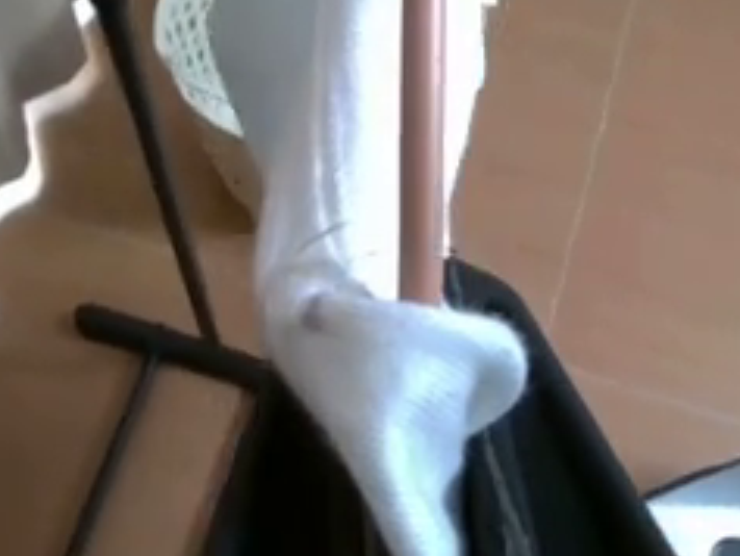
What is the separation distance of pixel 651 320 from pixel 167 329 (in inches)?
26.23

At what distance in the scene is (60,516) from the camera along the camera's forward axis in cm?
131.7

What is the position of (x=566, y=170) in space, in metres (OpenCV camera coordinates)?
(0.285, -0.156, 1.515)

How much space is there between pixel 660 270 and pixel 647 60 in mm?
353

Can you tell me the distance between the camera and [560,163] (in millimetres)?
1519

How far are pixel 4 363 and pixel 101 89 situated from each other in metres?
0.464

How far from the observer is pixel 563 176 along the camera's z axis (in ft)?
4.956

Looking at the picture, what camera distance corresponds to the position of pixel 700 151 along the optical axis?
59.56 inches

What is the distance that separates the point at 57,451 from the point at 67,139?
505mm

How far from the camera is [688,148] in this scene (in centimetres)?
151.7

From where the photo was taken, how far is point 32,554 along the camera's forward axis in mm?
1295

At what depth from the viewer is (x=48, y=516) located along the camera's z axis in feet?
4.321

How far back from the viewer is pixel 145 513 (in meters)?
1.317

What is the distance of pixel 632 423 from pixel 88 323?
2.484 feet

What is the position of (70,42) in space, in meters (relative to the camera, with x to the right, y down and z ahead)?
(-0.434, -0.339, 1.474)

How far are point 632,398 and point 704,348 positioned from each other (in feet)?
0.401

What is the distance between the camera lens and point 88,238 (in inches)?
59.09

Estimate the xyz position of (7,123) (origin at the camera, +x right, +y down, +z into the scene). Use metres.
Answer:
(-0.501, -0.213, 1.398)
